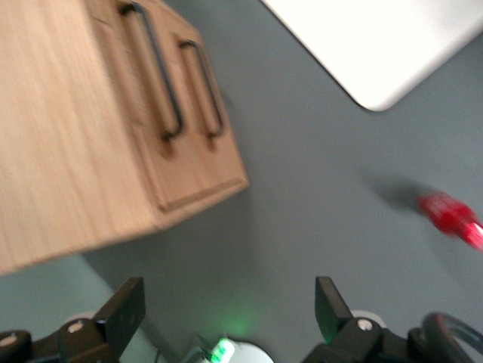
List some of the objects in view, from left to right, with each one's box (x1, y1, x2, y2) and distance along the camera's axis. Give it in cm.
wooden cabinet: [0, 0, 248, 273]; 30.3 cm
white panel: [263, 0, 483, 110]; 50.4 cm
red bottle: [417, 191, 483, 252]; 42.0 cm

